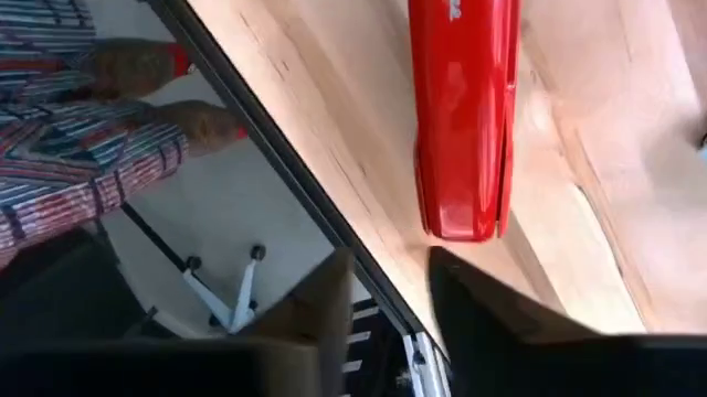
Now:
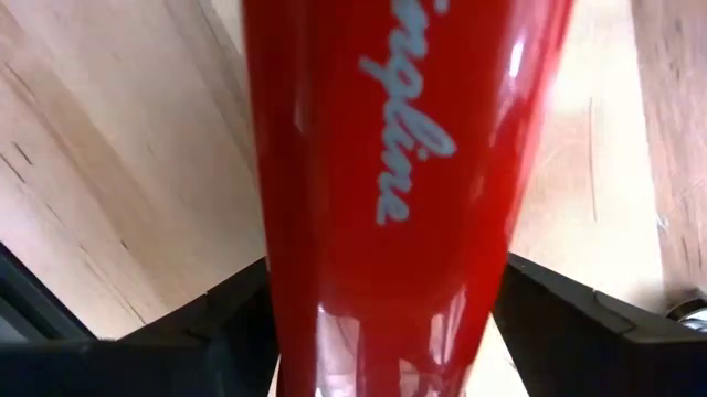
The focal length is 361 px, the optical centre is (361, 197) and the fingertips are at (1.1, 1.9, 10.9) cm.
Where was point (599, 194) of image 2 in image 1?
[631, 43]
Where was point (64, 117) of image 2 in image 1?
[304, 41]
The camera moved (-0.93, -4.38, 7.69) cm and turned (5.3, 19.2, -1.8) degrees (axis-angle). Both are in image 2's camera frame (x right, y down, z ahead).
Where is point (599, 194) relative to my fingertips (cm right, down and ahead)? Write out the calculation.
Match in image 1: (631, 43)
Lens distortion: small
Without the rotation = (631, 43) rotated by (-5.3, -19.2, 1.8) degrees = (474, 107)
Parallax in x = 474 - 599 = -125 px
Pixels from centre = 474 - 361 = 113 px
Depth = (focal length * move right - pixels from centre * move ahead) / parallax = (361 * (-0.93) - 113 * 7.69) / (-125) = (-335.73 - 868.97) / (-125) = -1204.7 / (-125) = 9.6 cm
Right of the camera = (x - centre x) * depth / focal length = (599 - 361) * 9.6 / 361 = 6.3 cm
Down from the camera = (y - centre y) * depth / focal length = (194 - 197) * 9.6 / 361 = -0.1 cm
From the fingertips = (right, down, depth) - fingertips = (6.3, -0.1, 9.6) - (1.1, 1.9, 10.9) = (5.2, -2.0, -1.3) cm
Would the fingertips close on that exact spot? no
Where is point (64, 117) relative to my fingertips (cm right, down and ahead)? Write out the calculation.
Match in image 1: (304, 41)
Lens distortion: small
Without the rotation = (304, 41) rotated by (-5.3, -19.2, 1.8) degrees = (178, 60)
Parallax in x = 178 - 64 = 114 px
Pixels from centre = 178 - 361 = -183 px
Depth = (focal length * move right - pixels from centre * move ahead) / parallax = (361 * (-0.93) - (-183) * 7.69) / 114 = (-335.73 - (-1407.27)) / 114 = 1071.54 / 114 = 9.4 cm
Right of the camera = (x - centre x) * depth / focal length = (64 - 361) * 9.4 / 361 = -7.7 cm
Down from the camera = (y - centre y) * depth / focal length = (117 - 197) * 9.4 / 361 = -2.1 cm
From the fingertips = (right, down, depth) - fingertips = (-7.7, -2.1, 9.4) - (1.1, 1.9, 10.9) = (-8.8, -4.0, -1.5) cm
Would the fingertips close on that exact spot? no
